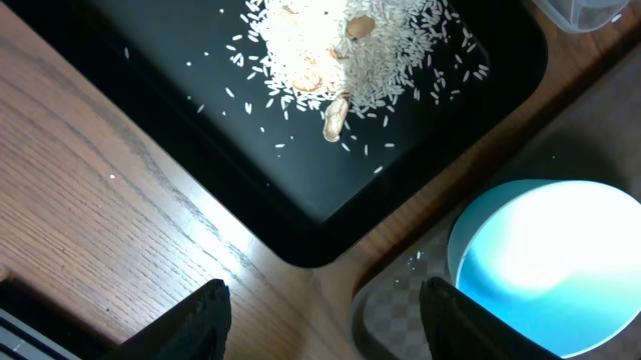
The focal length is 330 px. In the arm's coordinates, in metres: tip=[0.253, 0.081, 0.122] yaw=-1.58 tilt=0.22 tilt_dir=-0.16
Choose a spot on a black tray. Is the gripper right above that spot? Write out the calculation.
Black tray: pixel (307, 196)
Where the gripper would land: (315, 183)
Offset right in the image ≈ -0.006 m
Offset up in the image ≈ -0.009 m
Image right, in the arm's axes = (cos(yaw), sin(yaw)) = (cos(-1.58), sin(-1.58)) = (-0.009, -1.000)
Image up, in the arm's axes = (-sin(yaw), cos(yaw)) = (1.000, -0.009)
Move = offset right × image right + offset up × image up = -0.006 × (-0.009, -1.000) + (-0.009) × (1.000, -0.009) = (-0.009, 0.006) m
New position = tip + move = (0.253, 0.081) + (-0.009, 0.006) = (0.244, 0.087) m
Length of the move = √((-0.009)² + 0.006²) = 0.011 m
Lined up (within 0.02 m)? 0.011 < 0.02, so yes
